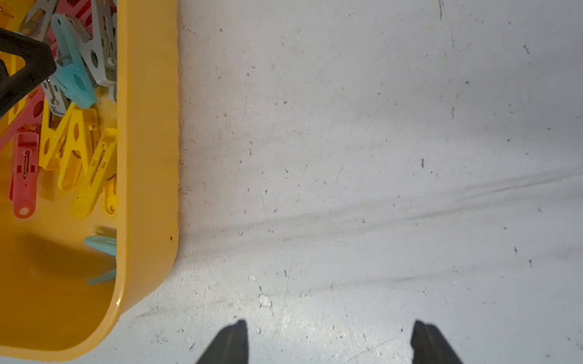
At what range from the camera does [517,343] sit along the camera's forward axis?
0.202 metres

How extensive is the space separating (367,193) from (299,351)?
102mm

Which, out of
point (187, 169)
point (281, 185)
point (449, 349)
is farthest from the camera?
point (187, 169)

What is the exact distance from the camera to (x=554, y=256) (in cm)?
19.1

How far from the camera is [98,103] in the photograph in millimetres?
275

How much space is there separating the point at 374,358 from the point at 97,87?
250 millimetres

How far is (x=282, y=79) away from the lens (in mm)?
234

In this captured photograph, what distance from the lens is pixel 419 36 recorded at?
20.3 centimetres

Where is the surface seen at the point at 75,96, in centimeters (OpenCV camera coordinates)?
(-14.5, -5.6, 26.4)

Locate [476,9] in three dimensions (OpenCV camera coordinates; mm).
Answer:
(106, -92, 191)

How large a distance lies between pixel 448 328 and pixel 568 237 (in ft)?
0.264

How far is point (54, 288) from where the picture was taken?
0.295 metres

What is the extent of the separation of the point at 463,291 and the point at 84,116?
266 mm

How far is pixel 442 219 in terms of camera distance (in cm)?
20.9

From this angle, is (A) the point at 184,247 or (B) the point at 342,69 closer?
(B) the point at 342,69

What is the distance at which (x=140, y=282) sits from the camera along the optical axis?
0.717ft

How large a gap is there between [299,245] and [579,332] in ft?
0.523

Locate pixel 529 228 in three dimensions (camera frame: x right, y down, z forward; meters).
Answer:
(0.131, 0.023, 0.193)

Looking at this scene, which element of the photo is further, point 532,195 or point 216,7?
point 216,7

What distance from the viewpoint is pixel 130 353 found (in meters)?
0.289

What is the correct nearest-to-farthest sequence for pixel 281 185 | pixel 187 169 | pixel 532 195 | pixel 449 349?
pixel 449 349 → pixel 532 195 → pixel 281 185 → pixel 187 169

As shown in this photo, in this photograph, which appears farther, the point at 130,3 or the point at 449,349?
the point at 130,3

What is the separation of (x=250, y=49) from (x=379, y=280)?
0.158 metres
